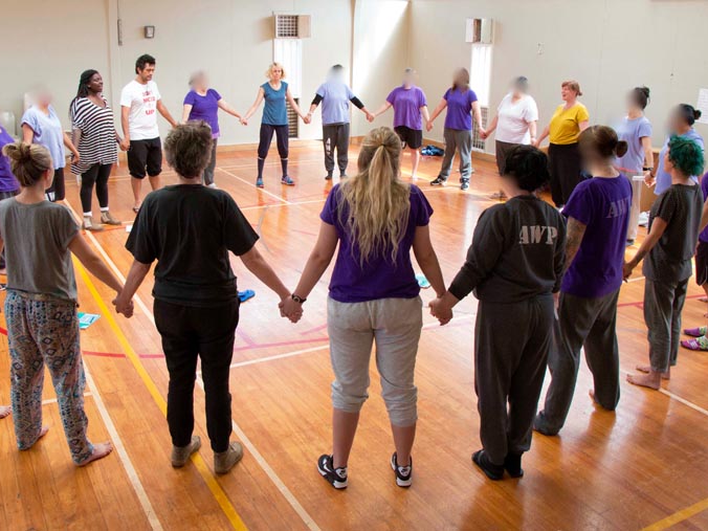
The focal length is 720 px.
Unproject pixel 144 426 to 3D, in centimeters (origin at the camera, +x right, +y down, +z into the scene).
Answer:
(-119, 92, 404)

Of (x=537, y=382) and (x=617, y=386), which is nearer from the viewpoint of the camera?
(x=537, y=382)

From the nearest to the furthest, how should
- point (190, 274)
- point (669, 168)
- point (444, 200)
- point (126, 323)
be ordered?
point (190, 274) < point (669, 168) < point (126, 323) < point (444, 200)

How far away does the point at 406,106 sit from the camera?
10.8 m

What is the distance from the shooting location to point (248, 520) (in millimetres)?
3262

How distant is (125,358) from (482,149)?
9.87 metres

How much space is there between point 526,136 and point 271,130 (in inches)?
142

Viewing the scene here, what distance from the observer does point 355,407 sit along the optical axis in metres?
3.29

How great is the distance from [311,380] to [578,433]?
5.49ft

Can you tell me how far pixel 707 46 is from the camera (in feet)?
30.1

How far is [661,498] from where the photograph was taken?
3.54 meters

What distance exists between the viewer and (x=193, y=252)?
311 centimetres

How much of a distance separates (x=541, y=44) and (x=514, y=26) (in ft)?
2.38

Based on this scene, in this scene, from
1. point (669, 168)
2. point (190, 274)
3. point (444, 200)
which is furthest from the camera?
point (444, 200)

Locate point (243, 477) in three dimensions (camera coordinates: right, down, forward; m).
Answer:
(-0.56, 1.07, 3.59)

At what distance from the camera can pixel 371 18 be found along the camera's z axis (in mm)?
14342

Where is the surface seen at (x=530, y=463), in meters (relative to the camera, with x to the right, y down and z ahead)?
(0.93, 1.04, 3.80)

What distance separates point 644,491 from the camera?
11.8 feet

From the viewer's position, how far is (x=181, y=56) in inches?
505

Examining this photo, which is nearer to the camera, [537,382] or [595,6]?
[537,382]

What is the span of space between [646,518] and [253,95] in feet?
38.4

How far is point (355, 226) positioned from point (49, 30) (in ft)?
35.0

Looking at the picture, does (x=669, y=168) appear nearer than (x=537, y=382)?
No
